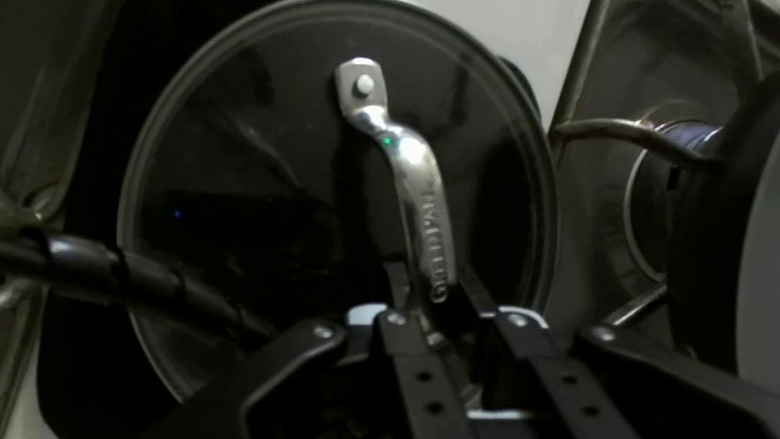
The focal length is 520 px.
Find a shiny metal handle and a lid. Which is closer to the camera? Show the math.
Shiny metal handle: at (403, 143), depth ≈ 16.1 cm
Lid: at (259, 203), depth ≈ 18.2 cm
Depths: 16.1 < 18.2
Answer: shiny metal handle
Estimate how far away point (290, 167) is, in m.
0.183
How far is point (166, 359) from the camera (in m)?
0.169
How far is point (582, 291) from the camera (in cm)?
27.0
